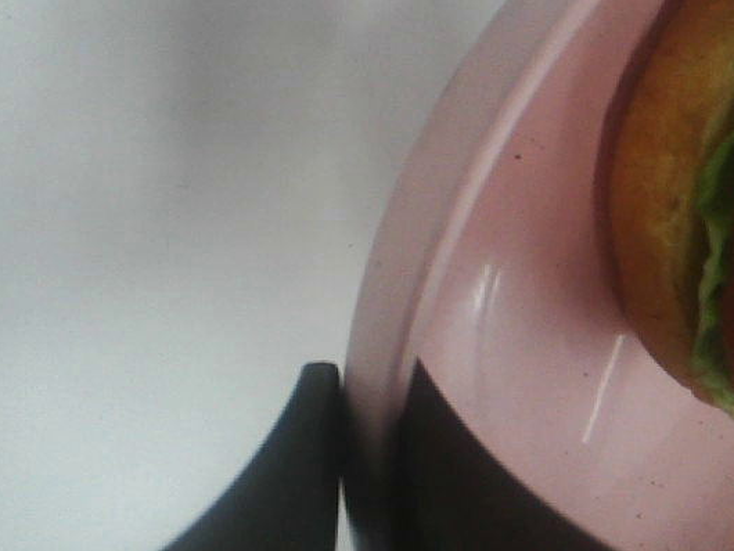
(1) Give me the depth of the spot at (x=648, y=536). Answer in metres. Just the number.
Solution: 0.169
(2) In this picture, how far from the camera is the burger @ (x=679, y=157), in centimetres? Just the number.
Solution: 12.7
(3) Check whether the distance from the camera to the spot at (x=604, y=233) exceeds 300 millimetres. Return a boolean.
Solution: false
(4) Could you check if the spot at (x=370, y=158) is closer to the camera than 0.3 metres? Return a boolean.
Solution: true
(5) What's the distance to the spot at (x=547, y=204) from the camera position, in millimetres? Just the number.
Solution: 135
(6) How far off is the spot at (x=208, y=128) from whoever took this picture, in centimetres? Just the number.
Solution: 19.8
